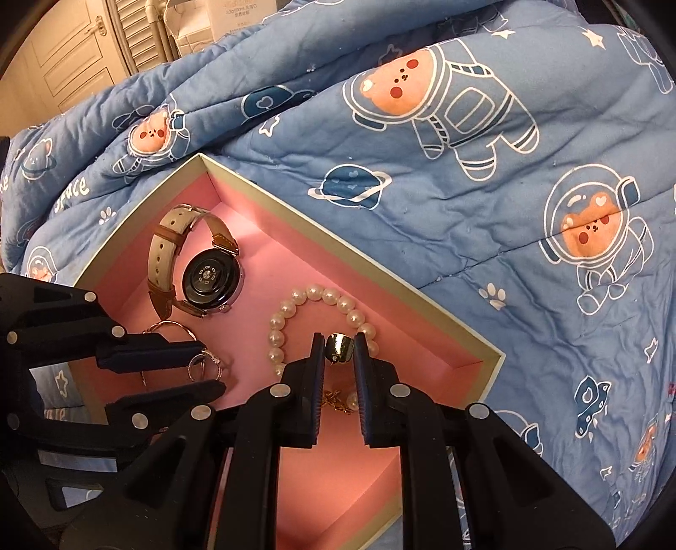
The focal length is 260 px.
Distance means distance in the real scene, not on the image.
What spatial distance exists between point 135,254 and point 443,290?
19.8 centimetres

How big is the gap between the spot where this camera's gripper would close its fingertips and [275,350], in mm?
34

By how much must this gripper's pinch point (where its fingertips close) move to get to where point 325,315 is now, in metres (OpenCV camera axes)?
(-0.008, -0.013, 0.013)

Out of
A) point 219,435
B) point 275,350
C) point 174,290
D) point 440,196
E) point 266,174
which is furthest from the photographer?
point 266,174

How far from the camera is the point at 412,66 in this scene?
0.340ft

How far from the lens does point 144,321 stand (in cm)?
13.6

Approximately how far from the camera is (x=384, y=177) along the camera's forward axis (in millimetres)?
164

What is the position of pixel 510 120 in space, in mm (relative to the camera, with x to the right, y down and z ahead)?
(89, -79, 95)

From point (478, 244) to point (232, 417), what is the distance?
160mm

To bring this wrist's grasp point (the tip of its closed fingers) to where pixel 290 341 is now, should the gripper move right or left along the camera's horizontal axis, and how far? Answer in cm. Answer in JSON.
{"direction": "left", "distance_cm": 2.6}

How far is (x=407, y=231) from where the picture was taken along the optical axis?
0.163 metres

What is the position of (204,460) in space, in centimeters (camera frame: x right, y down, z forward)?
(-3.5, 5.0, 4.9)

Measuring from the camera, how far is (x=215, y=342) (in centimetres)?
13.4

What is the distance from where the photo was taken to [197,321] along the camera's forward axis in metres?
0.139

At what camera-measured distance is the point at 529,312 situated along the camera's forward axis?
136 millimetres

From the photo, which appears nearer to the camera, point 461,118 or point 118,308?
point 461,118

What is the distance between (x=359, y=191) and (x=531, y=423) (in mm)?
195

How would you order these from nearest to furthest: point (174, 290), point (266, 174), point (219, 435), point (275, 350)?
point (219, 435) < point (174, 290) < point (275, 350) < point (266, 174)

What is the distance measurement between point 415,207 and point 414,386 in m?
0.109

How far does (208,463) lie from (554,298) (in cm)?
19.9

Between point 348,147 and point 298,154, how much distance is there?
4.1 centimetres

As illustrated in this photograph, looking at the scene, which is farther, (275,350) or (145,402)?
(275,350)

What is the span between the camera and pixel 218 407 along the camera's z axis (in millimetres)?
119

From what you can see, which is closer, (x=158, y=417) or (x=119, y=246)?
(x=158, y=417)

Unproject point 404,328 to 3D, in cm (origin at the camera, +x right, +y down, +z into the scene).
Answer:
(3.6, 2.9, 13.2)

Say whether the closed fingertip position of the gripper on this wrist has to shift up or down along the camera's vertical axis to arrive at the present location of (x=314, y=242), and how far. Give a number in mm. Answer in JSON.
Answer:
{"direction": "up", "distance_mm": 51}

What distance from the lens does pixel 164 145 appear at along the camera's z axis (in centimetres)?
16.1
